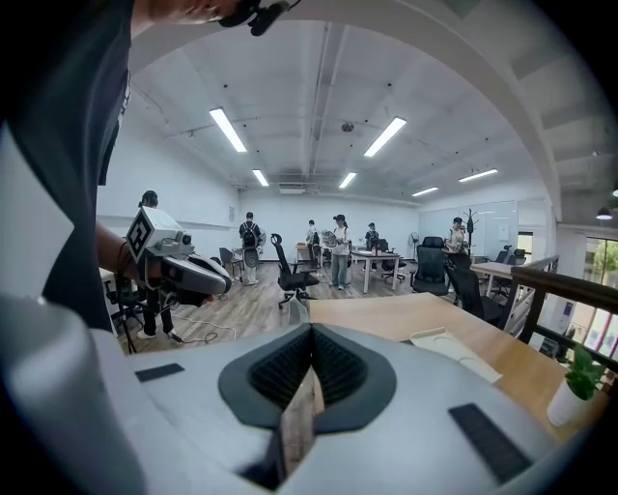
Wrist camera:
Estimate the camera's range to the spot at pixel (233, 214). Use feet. Depth: 16.1 feet.
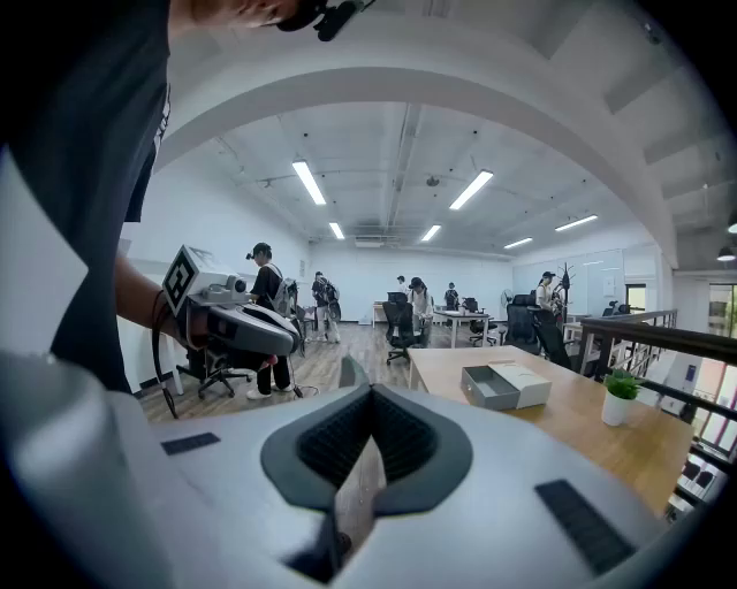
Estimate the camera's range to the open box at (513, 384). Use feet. Depth: 1.5 feet.
